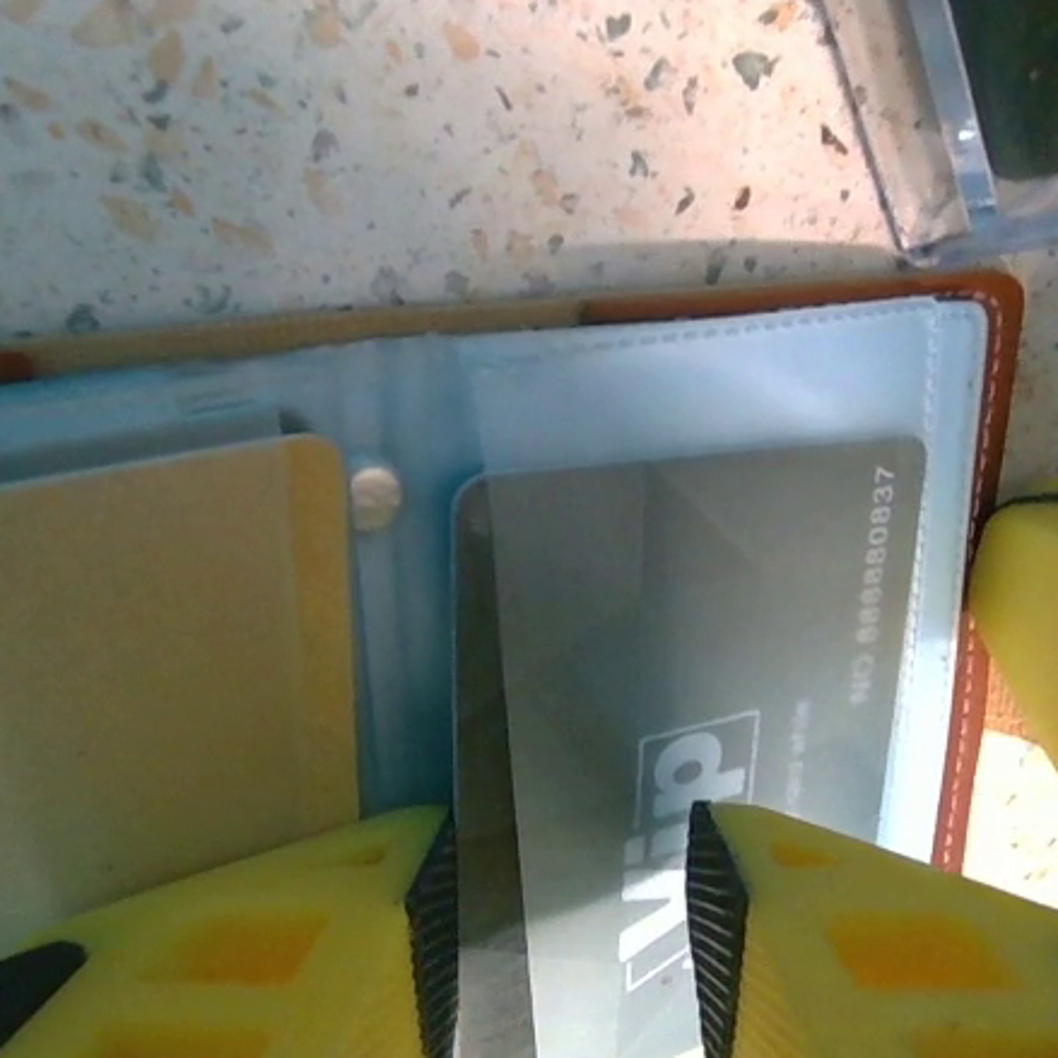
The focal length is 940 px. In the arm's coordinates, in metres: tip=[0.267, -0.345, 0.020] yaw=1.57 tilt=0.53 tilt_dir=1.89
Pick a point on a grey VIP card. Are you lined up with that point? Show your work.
Grey VIP card: at (680, 632)
Going straight down, the gripper lands at: (579, 849)
Error right in the image ~ 0.010 m
Error up in the image ~ 0.022 m
Image right, in the arm's axes = (cos(yaw), sin(yaw)) = (cos(1.57), sin(1.57)) = (0.001, 1.000)
Image up, in the arm's axes = (-sin(yaw), cos(yaw)) = (-1.000, 0.001)
Move = error right * image right + error up * image up = 0.010 * (0.001, 1.000) + 0.022 * (-1.000, 0.001) = (-0.022, 0.010) m
New position = tip + move = (0.267, -0.345) + (-0.022, 0.010) = (0.245, -0.335) m
Length of the move = sqrt((-0.022)**2 + 0.010**2) = 0.024 m
Lined up (within 0.02 m)? 0.024 >= 0.02, so no
